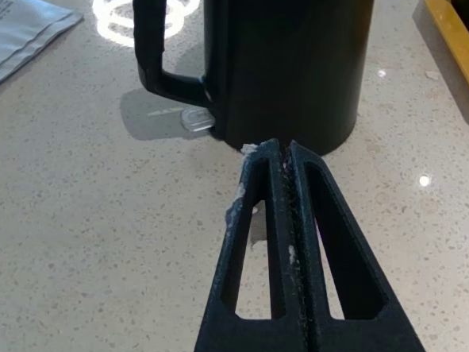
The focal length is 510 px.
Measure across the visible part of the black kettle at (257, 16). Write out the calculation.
Real span ≈ 16.5 cm
Opposite edges: (133, 8), (369, 24)
Span in the image = √((369 − 133)² + (24 − 8)²) = 237 px
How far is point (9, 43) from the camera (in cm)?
53.2
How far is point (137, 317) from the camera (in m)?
0.348
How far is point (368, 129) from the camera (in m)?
0.462
